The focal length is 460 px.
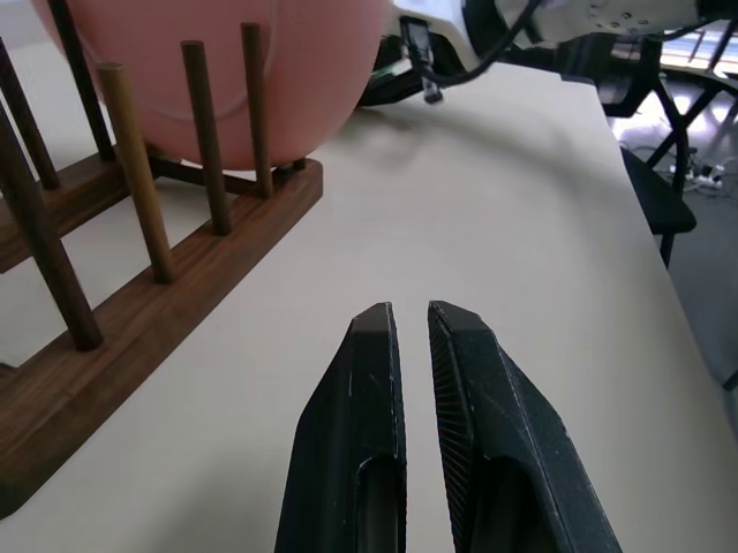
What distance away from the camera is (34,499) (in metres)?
0.127

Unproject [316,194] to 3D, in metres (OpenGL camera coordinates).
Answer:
(-0.030, 0.049, -0.266)

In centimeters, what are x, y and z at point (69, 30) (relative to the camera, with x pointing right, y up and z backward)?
(-14.2, 11.8, -21.4)

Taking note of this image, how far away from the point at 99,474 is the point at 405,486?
115 mm

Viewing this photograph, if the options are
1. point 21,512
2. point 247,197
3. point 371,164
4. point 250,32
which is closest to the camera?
point 21,512

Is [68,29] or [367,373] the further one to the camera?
[68,29]

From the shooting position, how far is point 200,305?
184 mm

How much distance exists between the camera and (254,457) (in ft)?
0.464

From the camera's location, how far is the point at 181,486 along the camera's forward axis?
0.434 feet

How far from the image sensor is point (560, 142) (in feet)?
1.230

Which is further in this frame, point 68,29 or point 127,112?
point 68,29

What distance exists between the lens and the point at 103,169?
9.78 inches

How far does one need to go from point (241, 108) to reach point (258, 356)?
0.399 ft

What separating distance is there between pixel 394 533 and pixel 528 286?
181 mm

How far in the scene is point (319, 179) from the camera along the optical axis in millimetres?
267

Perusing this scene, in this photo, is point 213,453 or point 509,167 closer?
point 213,453

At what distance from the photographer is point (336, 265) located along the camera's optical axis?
0.729 ft

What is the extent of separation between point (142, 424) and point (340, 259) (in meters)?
0.114

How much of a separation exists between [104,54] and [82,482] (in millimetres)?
201

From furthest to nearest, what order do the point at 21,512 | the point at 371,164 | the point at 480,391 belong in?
the point at 371,164 > the point at 21,512 > the point at 480,391

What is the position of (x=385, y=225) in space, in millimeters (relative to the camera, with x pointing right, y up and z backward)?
(10, 29, -254)

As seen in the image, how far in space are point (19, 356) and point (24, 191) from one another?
8.2 centimetres

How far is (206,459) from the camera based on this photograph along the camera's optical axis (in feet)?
0.458
